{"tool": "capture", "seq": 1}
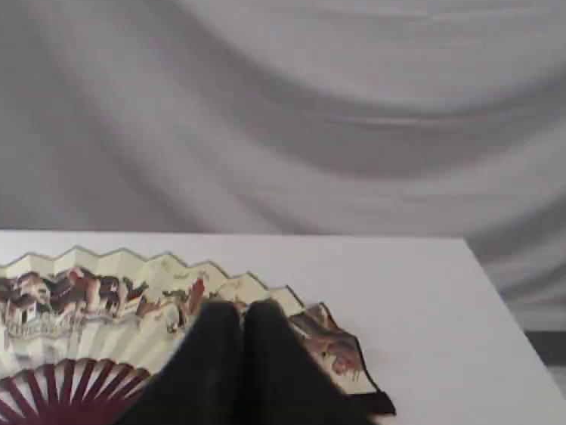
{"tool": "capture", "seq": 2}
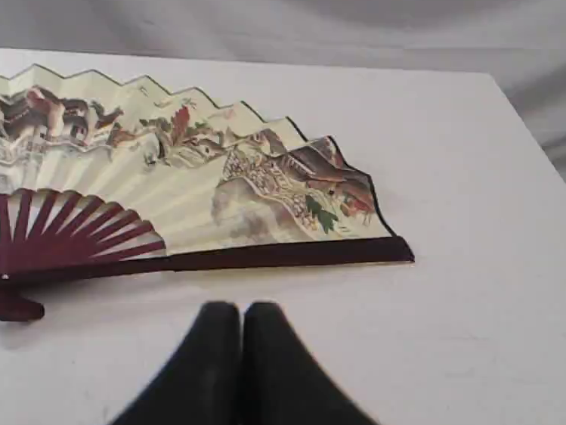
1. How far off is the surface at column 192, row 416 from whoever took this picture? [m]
~0.08 metres
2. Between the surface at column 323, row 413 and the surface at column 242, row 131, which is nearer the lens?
the surface at column 323, row 413
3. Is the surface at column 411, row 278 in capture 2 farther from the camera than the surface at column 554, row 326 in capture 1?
no
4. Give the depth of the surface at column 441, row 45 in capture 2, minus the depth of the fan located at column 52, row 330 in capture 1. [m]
0.78 metres
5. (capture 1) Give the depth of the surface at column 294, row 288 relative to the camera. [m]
~0.81 metres
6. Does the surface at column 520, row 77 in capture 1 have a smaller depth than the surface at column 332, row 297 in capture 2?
no
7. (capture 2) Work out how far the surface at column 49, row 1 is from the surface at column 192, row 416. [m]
~1.48 metres
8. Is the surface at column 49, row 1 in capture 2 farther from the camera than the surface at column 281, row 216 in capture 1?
no
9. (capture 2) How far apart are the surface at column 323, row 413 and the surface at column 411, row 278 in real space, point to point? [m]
~0.47 metres
